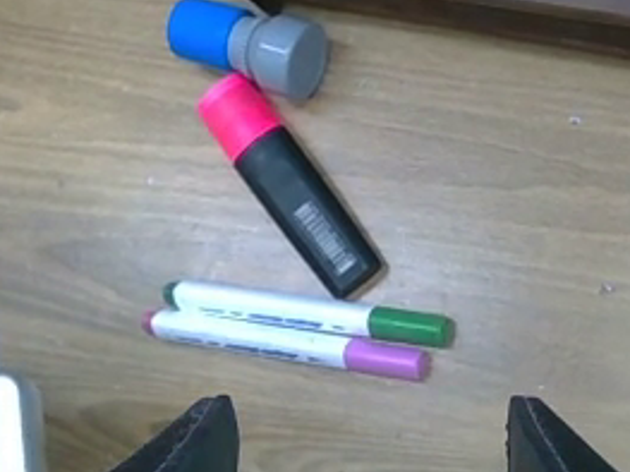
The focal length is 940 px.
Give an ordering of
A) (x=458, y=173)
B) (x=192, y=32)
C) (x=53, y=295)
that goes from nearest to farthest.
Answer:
1. (x=458, y=173)
2. (x=192, y=32)
3. (x=53, y=295)

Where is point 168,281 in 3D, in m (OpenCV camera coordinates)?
(-0.063, 0.020, 0.417)

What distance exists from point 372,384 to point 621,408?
9.8 cm

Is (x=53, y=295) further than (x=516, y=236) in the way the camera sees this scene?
Yes

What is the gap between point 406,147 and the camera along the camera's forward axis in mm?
390

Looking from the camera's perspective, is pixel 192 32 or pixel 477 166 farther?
pixel 192 32

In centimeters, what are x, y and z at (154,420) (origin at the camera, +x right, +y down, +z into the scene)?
(-6.8, 7.9, 40.7)

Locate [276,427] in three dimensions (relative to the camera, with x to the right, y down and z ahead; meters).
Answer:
(-0.015, 0.079, 0.386)

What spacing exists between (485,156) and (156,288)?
0.153 m

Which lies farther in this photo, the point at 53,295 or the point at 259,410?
the point at 53,295

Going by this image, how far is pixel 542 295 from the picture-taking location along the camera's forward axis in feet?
1.175

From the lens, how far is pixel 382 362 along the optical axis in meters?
0.364

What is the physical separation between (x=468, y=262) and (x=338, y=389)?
0.073 m

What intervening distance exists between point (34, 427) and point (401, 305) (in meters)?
0.157

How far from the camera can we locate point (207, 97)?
1.340ft

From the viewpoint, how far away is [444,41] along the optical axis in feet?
1.289

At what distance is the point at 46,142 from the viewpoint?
17.87 inches

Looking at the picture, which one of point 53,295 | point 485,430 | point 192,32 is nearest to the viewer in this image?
point 485,430

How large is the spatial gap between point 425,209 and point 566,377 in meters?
0.088

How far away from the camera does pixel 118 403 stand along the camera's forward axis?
16.31 inches

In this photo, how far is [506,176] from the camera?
37.3 centimetres

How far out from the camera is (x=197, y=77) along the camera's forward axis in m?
0.432

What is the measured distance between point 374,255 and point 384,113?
0.061m
